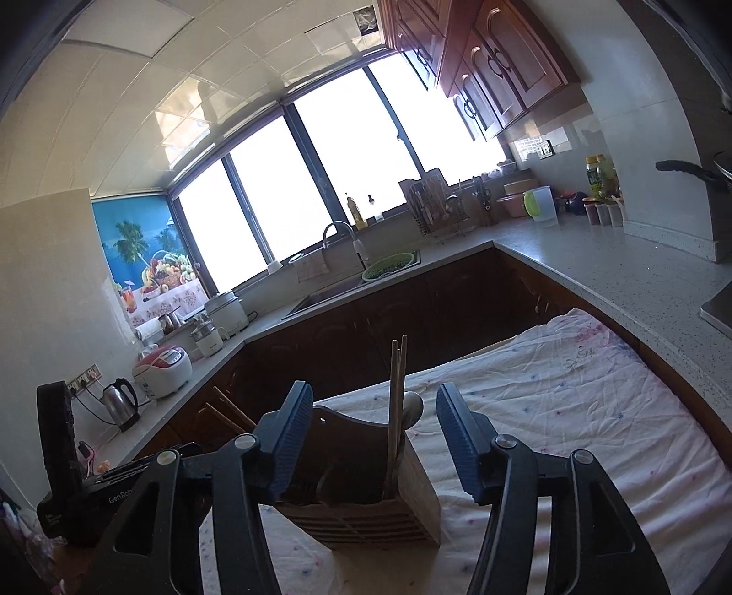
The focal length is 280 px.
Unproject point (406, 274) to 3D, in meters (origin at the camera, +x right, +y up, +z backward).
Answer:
(0.155, 0.182, -1.268)

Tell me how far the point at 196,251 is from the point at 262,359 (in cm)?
138.0

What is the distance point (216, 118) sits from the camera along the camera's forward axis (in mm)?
1473

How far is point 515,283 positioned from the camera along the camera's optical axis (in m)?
1.02

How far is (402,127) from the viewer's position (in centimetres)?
164.2

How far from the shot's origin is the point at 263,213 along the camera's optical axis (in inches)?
79.37

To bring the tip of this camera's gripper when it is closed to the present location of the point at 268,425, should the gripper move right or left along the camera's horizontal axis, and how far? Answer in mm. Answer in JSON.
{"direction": "left", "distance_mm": 37}

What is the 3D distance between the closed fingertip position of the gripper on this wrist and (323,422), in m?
0.15

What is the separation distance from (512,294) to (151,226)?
258.0cm

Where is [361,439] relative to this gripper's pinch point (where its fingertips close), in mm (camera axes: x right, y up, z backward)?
(-11, -82, -120)

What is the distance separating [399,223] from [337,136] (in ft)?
2.73

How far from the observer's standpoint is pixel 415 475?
22.8 cm

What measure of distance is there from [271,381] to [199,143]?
199.3cm

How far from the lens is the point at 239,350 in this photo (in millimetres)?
1462

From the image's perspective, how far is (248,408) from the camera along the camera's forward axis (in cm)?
136.5

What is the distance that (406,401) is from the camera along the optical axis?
23.7 centimetres

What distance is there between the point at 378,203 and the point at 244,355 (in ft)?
4.32

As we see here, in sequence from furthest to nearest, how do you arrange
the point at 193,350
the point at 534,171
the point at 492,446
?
the point at 193,350 > the point at 534,171 > the point at 492,446

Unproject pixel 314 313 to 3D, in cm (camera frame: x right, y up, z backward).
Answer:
(-28.8, 0.6, -140.2)

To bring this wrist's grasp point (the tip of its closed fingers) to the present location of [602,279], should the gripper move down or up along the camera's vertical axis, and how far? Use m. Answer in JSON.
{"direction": "up", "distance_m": 0.108}

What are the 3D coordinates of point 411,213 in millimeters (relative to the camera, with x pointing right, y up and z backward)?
(227, 581, -1535)

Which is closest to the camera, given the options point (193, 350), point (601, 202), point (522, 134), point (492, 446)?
point (492, 446)

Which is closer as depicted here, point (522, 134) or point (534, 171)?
point (522, 134)

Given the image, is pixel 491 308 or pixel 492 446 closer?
pixel 492 446

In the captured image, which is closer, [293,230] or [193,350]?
[193,350]

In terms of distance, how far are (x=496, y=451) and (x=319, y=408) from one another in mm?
206

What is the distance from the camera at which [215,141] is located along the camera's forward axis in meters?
1.76
